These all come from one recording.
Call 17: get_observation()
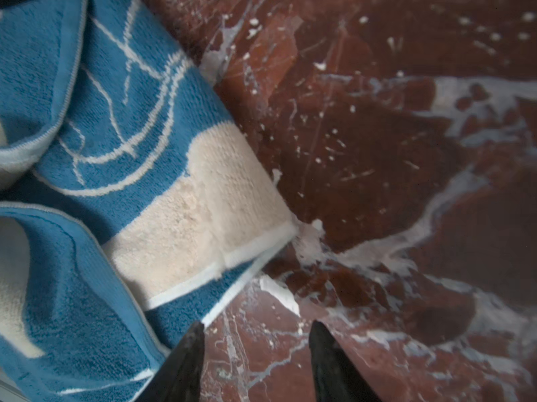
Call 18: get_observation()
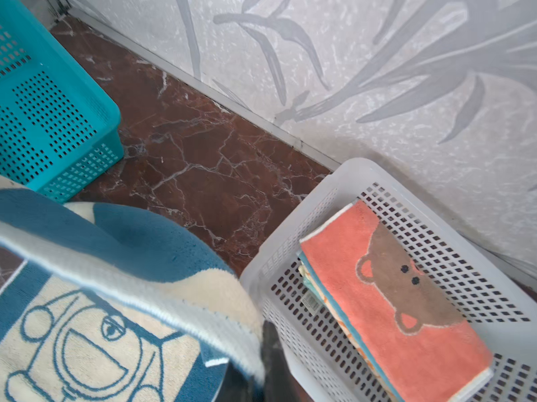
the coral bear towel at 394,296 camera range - 33.7 cm
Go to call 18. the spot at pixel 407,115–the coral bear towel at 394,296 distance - 24.1 cm
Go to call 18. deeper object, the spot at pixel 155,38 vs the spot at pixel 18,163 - the spot at pixel 155,38
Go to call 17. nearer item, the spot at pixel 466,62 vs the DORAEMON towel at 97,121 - the spot at pixel 466,62
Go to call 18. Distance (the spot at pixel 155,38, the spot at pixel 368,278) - 59.1 cm
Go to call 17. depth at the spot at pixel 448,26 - 8.7 cm
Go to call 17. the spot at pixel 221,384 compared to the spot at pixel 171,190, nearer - the spot at pixel 171,190
